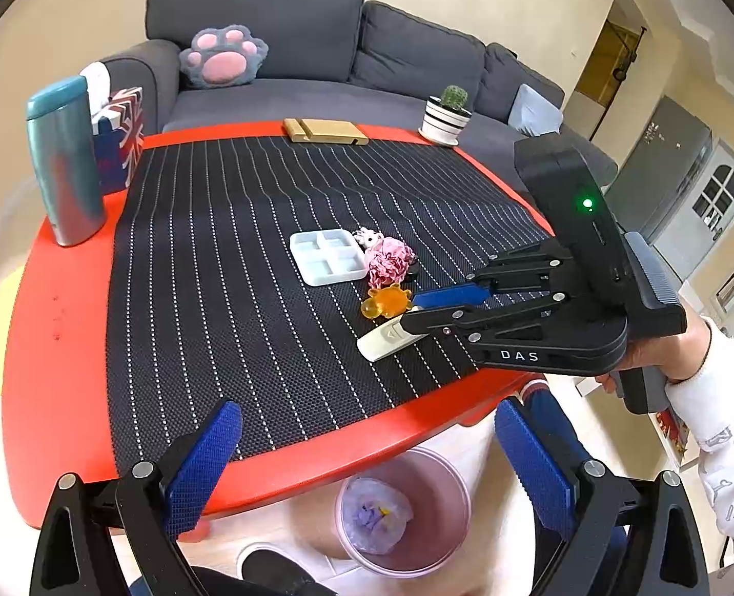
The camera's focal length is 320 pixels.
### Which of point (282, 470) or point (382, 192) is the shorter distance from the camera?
Point (282, 470).

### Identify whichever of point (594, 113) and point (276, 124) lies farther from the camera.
Point (594, 113).

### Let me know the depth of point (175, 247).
23.6 centimeters.

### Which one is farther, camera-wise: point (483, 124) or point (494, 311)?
Point (483, 124).

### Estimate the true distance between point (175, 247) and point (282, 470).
20.3 centimeters.

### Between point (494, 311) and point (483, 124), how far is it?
124.9 centimeters.

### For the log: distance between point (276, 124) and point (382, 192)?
27.5 centimeters.

